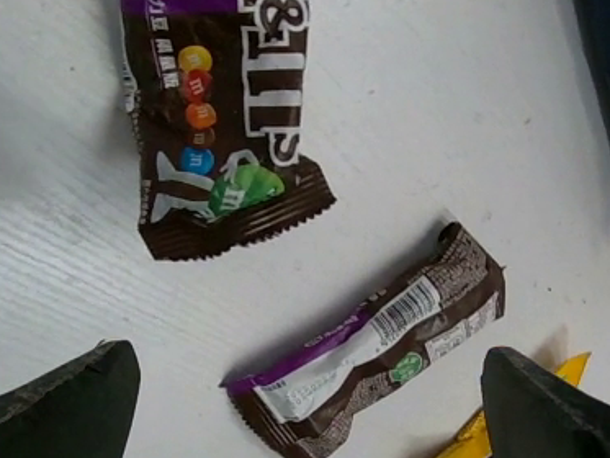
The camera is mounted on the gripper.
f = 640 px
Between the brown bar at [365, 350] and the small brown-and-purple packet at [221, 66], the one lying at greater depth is the brown bar.
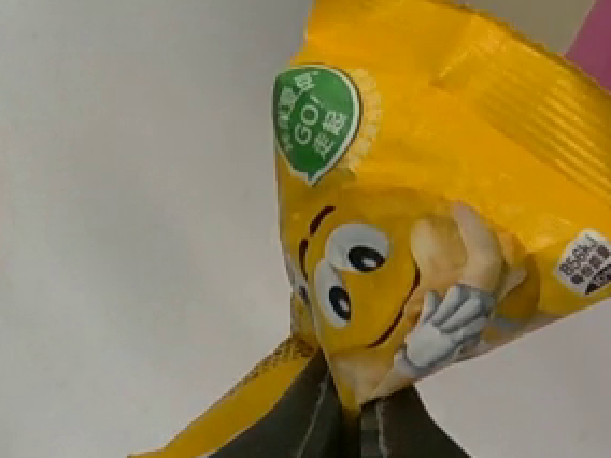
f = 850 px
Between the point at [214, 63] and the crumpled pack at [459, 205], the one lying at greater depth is the point at [214, 63].
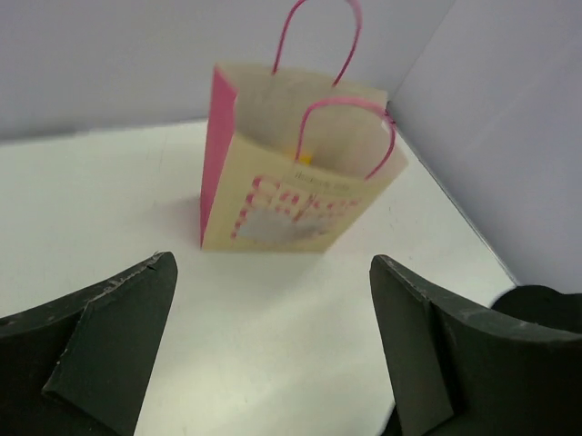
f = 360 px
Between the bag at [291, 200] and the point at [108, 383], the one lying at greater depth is the bag at [291, 200].
